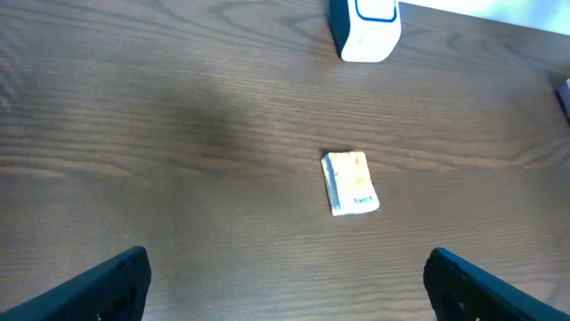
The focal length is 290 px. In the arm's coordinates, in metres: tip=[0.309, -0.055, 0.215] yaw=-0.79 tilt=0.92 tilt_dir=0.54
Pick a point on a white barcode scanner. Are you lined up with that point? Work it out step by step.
White barcode scanner: at (362, 19)
Spot straight below the gripper: (220, 282)
Error right in the image ~ 0.155 m
Error up in the image ~ 0.340 m
Image right, in the arm's axes = (cos(yaw), sin(yaw)) = (cos(-0.79), sin(-0.79)) = (0.704, -0.710)
Image up, in the arm's axes = (-sin(yaw), cos(yaw)) = (0.710, 0.704)
Move = error right * image right + error up * image up = 0.155 * (0.704, -0.710) + 0.340 * (0.710, 0.704) = (0.351, 0.129) m
Target = tip + move = (0.309, -0.055) + (0.351, 0.129) = (0.660, 0.074) m
Distance to move = sqrt(0.351**2 + 0.129**2) = 0.374 m
Lined up (within 0.02 m)? 0.374 >= 0.02, so no
